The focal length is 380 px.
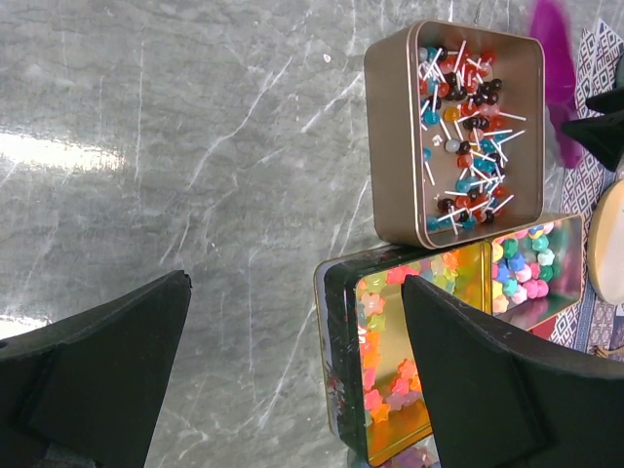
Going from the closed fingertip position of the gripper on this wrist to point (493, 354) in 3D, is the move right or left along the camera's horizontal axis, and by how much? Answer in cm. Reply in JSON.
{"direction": "right", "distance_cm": 4.3}

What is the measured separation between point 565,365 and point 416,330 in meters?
0.068

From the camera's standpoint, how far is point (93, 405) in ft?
0.278

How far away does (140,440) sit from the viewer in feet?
0.357

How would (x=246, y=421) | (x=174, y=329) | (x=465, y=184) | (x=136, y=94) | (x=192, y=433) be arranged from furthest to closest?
(x=465, y=184) → (x=246, y=421) → (x=192, y=433) → (x=136, y=94) → (x=174, y=329)

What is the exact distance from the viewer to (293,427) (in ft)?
1.092

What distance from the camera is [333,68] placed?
31.9 centimetres

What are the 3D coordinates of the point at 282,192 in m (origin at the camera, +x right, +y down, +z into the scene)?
(-0.023, -0.035, 0.305)

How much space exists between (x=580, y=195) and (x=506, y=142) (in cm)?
22.9

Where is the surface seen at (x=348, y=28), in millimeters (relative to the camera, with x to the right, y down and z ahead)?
(32, -177, 323)

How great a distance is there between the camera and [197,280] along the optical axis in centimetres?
27.7

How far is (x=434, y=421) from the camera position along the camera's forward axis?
112 mm

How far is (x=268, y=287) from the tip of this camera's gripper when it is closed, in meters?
0.162

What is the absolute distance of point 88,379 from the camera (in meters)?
0.083

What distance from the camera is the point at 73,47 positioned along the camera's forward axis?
22.5 centimetres

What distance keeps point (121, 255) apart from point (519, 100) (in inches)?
16.13

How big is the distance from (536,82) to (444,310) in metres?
0.383

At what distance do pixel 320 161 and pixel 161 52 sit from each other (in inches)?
5.55

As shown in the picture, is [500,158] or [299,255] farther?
[500,158]

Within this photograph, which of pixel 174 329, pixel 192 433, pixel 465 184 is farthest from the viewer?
pixel 465 184

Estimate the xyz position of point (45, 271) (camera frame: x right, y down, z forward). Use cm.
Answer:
(-16.0, 2.1, 22.8)

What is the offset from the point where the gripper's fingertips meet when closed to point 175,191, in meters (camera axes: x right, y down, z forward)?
(-0.087, -0.049, 0.114)

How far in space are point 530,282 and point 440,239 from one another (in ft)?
0.711

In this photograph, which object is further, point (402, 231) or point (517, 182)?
point (517, 182)

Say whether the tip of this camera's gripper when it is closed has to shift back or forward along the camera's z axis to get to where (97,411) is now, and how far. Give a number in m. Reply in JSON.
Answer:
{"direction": "back", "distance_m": 0.063}

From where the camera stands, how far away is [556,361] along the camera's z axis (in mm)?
68
